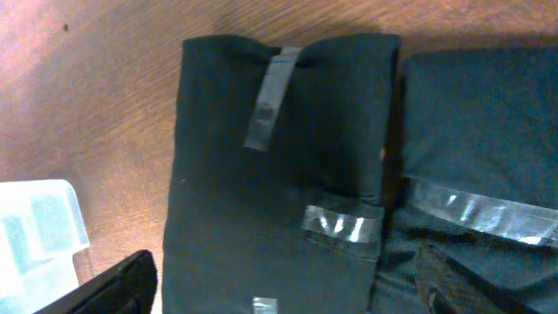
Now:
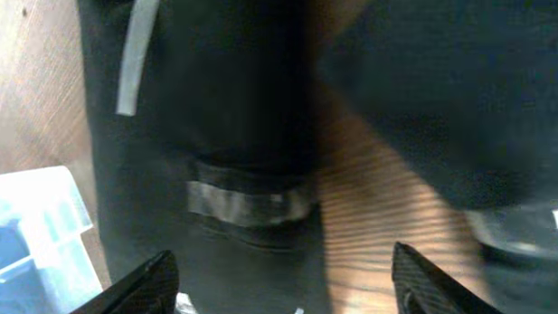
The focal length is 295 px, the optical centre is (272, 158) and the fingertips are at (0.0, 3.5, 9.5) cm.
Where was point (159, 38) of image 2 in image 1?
[290, 96]
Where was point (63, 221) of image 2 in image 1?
[58, 235]
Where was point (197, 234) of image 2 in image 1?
[302, 247]
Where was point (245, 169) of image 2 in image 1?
[361, 199]
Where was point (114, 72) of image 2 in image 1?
[240, 114]
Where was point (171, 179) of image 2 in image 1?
[292, 204]
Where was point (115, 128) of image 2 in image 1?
[235, 157]
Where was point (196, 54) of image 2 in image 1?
[328, 116]
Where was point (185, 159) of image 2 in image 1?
[309, 189]
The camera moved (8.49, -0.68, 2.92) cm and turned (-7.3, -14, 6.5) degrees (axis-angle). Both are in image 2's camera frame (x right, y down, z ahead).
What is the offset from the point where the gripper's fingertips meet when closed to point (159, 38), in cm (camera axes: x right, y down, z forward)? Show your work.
Match in image 1: (290, 96)
Lens distortion: small
Without the rotation = (290, 96) rotated by (7.3, 14, -6.5) degrees = (357, 45)
Shift in x = 357 - 159 = 198 px
Pixels from centre = 357 - 272 = 85 px
Depth = (focal length * move right - pixels from centre * move ahead) / shift = (295 * 8.49 - 85 * 2.92) / 198 = (2504.55 - 248.2) / 198 = 2256.35 / 198 = 11.4 cm
Right of the camera = (x - centre x) * depth / focal length = (159 - 272) * 11.4 / 295 = -4.4 cm
Down from the camera = (y - centre y) * depth / focal length = (38 - 158) * 11.4 / 295 = -4.6 cm
From the fingertips = (right, down, depth) - fingertips = (-4.4, -4.6, 11.4) - (0.0, 3.5, 9.5) = (-4.4, -8.1, 1.9) cm
Between the fingers? no
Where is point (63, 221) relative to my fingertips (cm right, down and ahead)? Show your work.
Match in image 1: (58, 235)
Lens distortion: small
Without the rotation = (58, 235) rotated by (7.3, 14, -6.5) degrees = (163, 205)
Shift in x = 163 - 63 = 100 px
Pixels from centre = 163 - 272 = -109 px
Depth = (focal length * move right - pixels from centre * move ahead) / shift = (295 * 8.49 - (-109) * 2.92) / 100 = (2504.55 - (-318.28)) / 100 = 2822.83 / 100 = 28.2 cm
Right of the camera ≈ -20.2 cm
Down from the camera ≈ 6.1 cm
From the fingertips = (right, down, depth) - fingertips = (-20.2, 6.1, 28.2) - (0.0, 3.5, 9.5) = (-20.2, 2.6, 18.7) cm
Between the fingers? no
